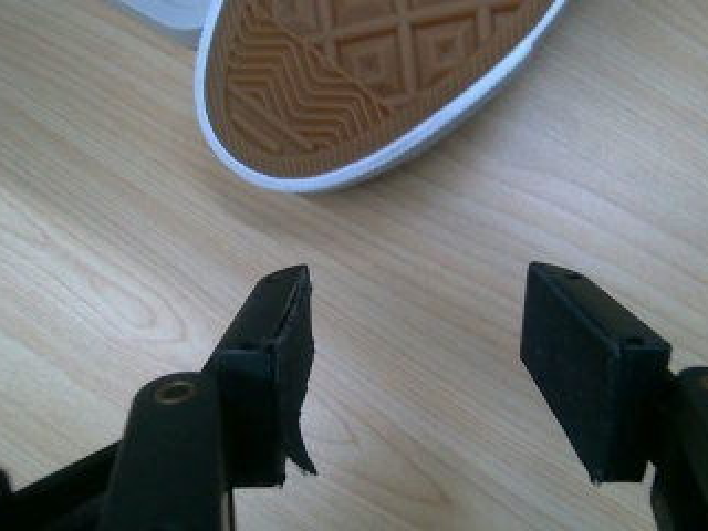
Please tell me the depth of the spot at pixel (700, 310) as seen from the camera. (in cm) -> 17.4 centimeters
Please tell me the depth of the spot at pixel (622, 224) as seen from the camera. (in cm) -> 18.0 centimeters
Please tell me the depth of the spot at pixel (421, 268) as seen from the camera. (in cm) -> 18.4 centimeters
Please tell me the depth of the spot at pixel (233, 357) as seen from the camera. (in cm) -> 7.2 centimeters
Please tell me the depth of the spot at pixel (211, 74) as seen from the camera. (in cm) -> 16.3 centimeters
Please tell me the depth of the spot at pixel (445, 184) as seen from the camera. (in cm) -> 18.8 centimeters
